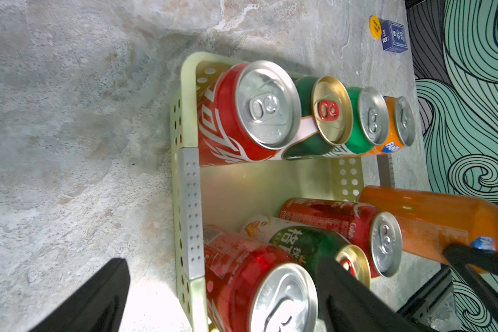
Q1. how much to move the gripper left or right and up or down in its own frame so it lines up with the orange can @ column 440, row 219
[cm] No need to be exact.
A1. Right 21 centimeters and down 6 centimeters

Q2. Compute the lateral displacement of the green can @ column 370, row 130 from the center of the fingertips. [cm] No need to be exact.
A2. Right 14 centimeters

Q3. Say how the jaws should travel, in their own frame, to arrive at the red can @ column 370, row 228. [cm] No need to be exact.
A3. Right 13 centimeters, down 5 centimeters and forward 7 centimeters

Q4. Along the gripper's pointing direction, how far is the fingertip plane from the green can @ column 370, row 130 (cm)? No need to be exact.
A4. ~12 centimeters

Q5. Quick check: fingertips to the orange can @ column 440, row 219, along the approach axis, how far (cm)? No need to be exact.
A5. ~9 centimeters

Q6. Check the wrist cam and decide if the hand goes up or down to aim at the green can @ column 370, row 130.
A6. Up

